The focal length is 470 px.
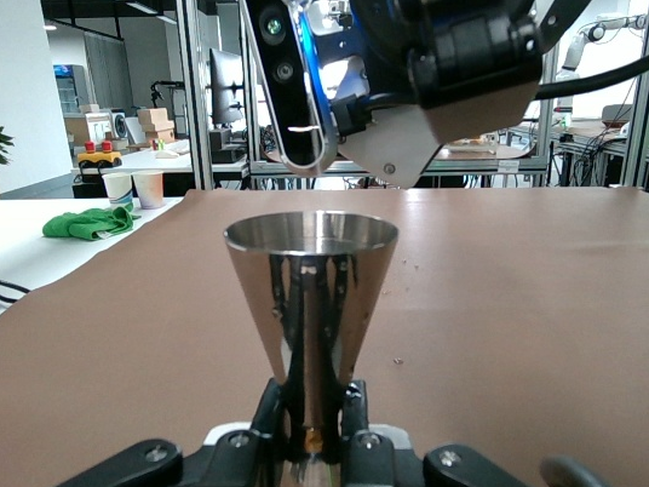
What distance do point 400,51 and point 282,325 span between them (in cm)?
12.1

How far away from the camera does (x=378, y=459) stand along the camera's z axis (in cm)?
10.9

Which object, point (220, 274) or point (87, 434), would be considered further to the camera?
point (220, 274)

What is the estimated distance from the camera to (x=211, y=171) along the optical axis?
1290mm

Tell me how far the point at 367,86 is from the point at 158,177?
1069 mm

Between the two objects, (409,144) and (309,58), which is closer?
(309,58)

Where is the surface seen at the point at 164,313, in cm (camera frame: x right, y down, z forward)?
(-19.4, 8.5, 57.8)

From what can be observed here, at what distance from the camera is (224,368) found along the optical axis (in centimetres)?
45.3

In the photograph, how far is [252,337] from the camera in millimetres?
512

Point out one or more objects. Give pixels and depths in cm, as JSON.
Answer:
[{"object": "upright steel cone cup", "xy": [311, 301], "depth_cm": 11.3}]

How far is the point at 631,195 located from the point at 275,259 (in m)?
1.278

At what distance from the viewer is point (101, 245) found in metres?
0.894

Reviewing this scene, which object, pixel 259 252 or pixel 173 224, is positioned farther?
pixel 173 224

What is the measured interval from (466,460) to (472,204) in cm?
104.4

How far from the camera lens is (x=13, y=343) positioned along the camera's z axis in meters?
0.517

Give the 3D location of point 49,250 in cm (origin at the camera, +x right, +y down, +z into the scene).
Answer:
(-50.3, 1.2, 87.5)

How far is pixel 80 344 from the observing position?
50.8cm

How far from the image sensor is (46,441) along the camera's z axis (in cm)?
36.5
